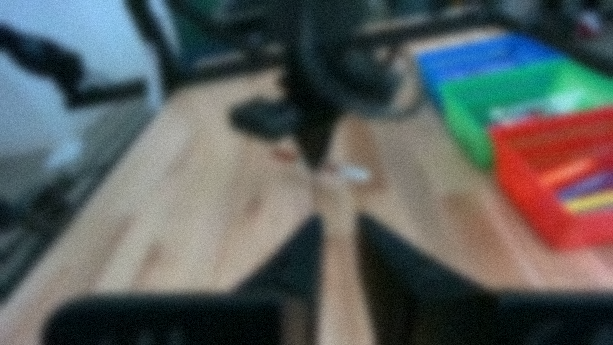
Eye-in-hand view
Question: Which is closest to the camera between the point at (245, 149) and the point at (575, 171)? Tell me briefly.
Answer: The point at (575, 171) is nearer the lens.

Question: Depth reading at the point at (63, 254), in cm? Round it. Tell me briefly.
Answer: I'd estimate 35 cm.

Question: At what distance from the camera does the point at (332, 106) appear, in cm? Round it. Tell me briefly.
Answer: Roughly 29 cm from the viewpoint.

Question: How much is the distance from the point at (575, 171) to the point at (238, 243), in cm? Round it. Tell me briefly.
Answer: 33 cm

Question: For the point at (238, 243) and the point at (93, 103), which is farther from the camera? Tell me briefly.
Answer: The point at (93, 103) is the farther one.

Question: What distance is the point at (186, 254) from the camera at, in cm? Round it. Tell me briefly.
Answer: 32 cm from the camera.

